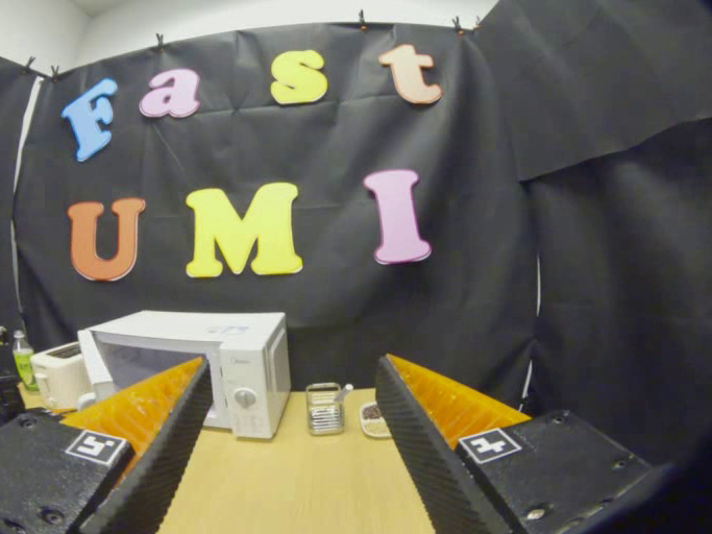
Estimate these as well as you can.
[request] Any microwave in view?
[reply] Yes
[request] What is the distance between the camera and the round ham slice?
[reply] Can't see any round ham slice
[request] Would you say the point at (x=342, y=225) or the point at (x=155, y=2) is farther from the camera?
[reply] The point at (x=155, y=2)
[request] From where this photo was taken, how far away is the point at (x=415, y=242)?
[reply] 36.6 inches
